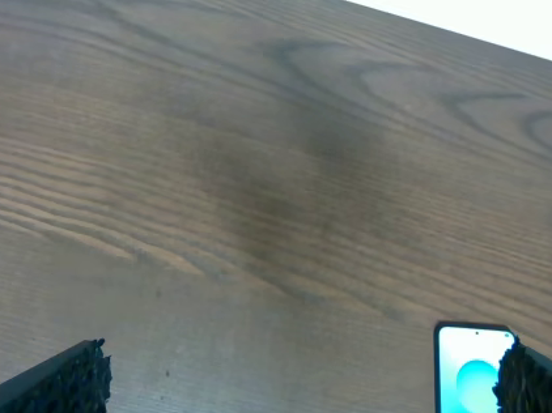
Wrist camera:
**Question:** Does the phone near (471, 343) lie closer than 200 millimeters to the tips of the claw? Answer yes or no.
**Answer:** No

